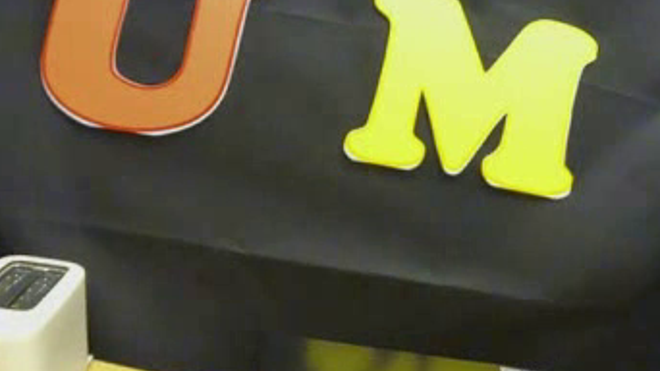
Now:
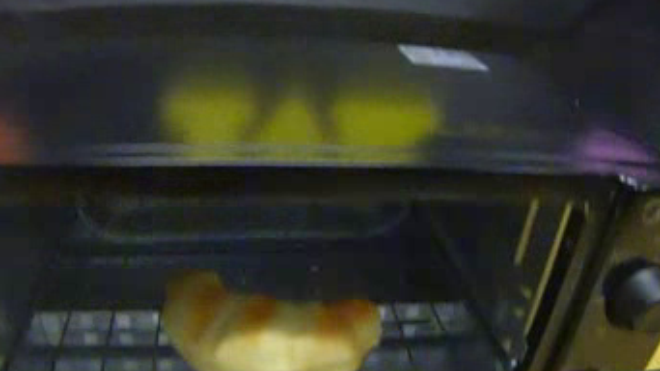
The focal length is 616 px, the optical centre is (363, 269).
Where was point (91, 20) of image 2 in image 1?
[268, 265]
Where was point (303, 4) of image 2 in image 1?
[427, 277]
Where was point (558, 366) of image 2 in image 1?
out of view
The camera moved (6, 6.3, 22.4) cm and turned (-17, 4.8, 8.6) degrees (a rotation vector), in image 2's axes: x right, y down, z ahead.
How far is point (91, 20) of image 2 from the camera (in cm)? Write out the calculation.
Same point in image 1: (268, 265)
Lens distortion: too large to triangulate
Depth by eye ~ 50.1 cm
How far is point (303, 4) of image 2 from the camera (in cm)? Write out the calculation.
Same point in image 1: (427, 277)
Lens distortion: too large to triangulate
Depth by eye ~ 55.2 cm
